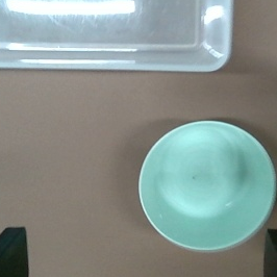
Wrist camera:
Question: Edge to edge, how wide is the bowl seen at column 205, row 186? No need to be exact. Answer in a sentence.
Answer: The physical width of the bowl seen at column 205, row 186 comes out to 5 inches.

